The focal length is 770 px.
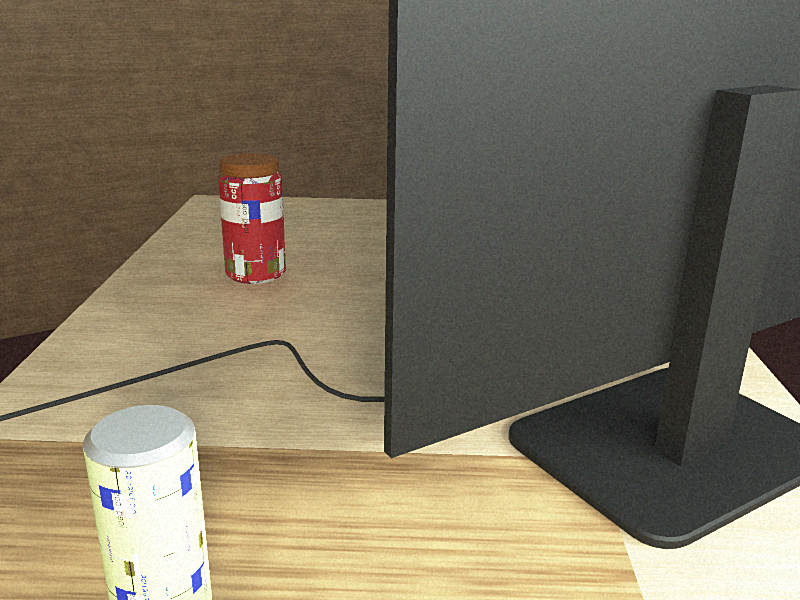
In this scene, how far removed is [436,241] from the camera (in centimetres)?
41.1

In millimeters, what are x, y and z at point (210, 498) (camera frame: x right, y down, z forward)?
(-134, 140, 545)

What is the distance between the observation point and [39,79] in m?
2.637

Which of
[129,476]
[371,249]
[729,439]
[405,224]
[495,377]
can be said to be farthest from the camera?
[371,249]

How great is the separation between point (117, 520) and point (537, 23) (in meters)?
0.325

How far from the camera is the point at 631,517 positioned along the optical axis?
0.519 meters

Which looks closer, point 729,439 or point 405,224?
point 405,224

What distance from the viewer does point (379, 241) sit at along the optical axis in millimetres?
1074

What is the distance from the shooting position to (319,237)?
1085 millimetres

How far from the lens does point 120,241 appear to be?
2971 mm

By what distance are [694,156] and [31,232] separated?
275.7 centimetres

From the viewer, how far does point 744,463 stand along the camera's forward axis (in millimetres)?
579

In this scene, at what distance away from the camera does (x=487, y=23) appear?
381mm

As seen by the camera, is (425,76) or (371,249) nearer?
(425,76)

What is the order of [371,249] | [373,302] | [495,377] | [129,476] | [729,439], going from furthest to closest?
[371,249] > [373,302] > [729,439] > [495,377] > [129,476]

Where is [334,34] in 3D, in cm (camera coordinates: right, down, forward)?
(-26.6, -107.9, 313.4)

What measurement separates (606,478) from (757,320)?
18.3 cm

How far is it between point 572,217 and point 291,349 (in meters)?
0.375

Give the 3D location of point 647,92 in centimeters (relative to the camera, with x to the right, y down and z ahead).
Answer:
(14.7, -12.3, 45.8)

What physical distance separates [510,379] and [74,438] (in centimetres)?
35.8

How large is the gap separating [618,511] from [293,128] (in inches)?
112.25

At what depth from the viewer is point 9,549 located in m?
0.493

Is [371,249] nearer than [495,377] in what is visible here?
No
